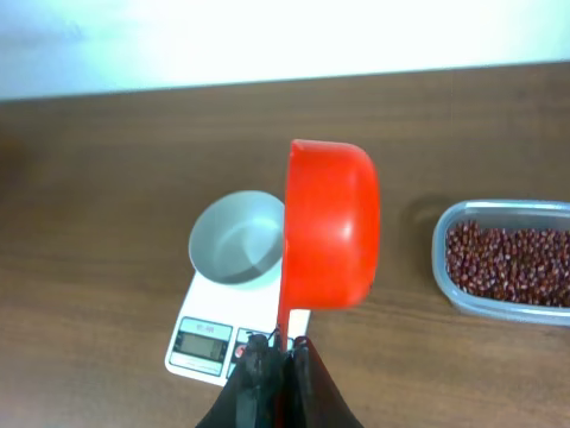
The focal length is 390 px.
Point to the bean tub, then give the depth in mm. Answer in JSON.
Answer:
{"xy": [533, 262], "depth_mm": 378}

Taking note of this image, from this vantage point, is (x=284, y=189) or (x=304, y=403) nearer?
(x=304, y=403)

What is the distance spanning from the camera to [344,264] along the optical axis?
97 mm

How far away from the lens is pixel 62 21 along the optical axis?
0.704m

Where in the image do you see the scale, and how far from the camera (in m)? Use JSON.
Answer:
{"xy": [221, 339], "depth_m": 0.437}

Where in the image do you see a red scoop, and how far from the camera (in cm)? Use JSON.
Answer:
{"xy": [333, 226], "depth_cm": 9.6}

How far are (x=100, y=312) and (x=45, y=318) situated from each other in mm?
88

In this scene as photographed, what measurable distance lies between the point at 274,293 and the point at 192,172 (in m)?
0.281

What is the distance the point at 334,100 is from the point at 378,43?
0.111 meters

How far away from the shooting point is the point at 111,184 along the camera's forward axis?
2.163 feet

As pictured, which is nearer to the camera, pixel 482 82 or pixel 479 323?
pixel 479 323

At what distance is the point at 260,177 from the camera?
23.09 inches

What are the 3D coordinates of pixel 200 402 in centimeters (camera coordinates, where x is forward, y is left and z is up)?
(42.4, 9.4, -20.8)

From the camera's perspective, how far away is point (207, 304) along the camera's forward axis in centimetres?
46.0

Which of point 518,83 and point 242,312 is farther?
point 518,83

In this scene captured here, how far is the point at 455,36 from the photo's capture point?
0.578 metres

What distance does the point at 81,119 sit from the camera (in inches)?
31.34

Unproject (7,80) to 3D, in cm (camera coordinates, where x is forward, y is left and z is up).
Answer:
(86.8, 63.0, 30.4)

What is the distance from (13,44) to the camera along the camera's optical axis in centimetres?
77.4

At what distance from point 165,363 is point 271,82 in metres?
0.506
